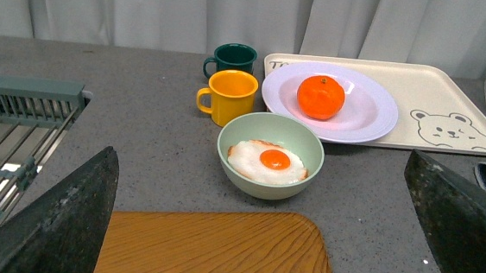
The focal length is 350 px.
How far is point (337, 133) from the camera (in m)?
0.535
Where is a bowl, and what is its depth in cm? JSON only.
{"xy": [278, 130], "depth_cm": 49.3}
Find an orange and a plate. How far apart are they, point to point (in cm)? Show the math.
Orange: pixel (320, 96), depth ~ 55.0 cm
Plate: pixel (369, 113), depth ~ 59.2 cm
Gap across the image ~ 10.0 cm
Depth gap = 59.2 - 55.0 = 4.2 cm
Total distance = sqrt(gap across the image**2 + depth gap**2) = sqrt(10.0**2 + 4.2**2) = 10.8 cm
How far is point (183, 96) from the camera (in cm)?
62.2
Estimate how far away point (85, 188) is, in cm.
7.9
